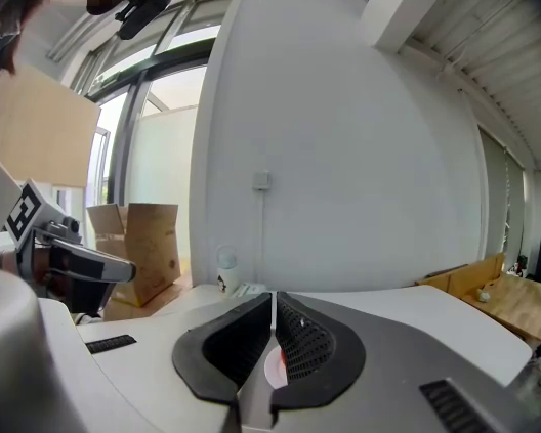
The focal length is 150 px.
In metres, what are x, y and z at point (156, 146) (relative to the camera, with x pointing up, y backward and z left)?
(0.589, -1.073, 0.958)

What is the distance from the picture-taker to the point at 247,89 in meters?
0.71

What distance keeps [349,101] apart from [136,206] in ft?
3.74

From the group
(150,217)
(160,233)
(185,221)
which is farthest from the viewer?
(185,221)

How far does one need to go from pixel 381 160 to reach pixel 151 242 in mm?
1204

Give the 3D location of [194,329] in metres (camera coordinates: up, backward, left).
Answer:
(-0.048, -0.053, 0.033)

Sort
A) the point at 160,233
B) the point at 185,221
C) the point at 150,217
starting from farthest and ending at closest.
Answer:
1. the point at 185,221
2. the point at 160,233
3. the point at 150,217

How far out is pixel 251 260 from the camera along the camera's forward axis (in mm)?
749

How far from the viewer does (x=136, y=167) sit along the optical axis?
109.2 centimetres

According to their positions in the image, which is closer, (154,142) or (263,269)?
(263,269)

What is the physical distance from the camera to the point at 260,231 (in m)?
0.74

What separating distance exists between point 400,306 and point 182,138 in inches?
64.05

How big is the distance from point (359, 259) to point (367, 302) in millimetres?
259

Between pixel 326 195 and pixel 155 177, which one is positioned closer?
pixel 326 195

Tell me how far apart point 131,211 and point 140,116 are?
133.2 centimetres

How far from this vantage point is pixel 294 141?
2.344 ft

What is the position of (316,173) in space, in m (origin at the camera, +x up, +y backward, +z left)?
(0.207, -0.716, -0.219)

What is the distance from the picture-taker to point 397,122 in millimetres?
681

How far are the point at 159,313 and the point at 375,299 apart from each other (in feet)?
2.67

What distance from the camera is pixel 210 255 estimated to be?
2.477 feet

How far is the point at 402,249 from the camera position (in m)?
0.70

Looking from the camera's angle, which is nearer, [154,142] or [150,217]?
[150,217]

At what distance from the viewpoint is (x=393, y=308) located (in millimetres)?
425
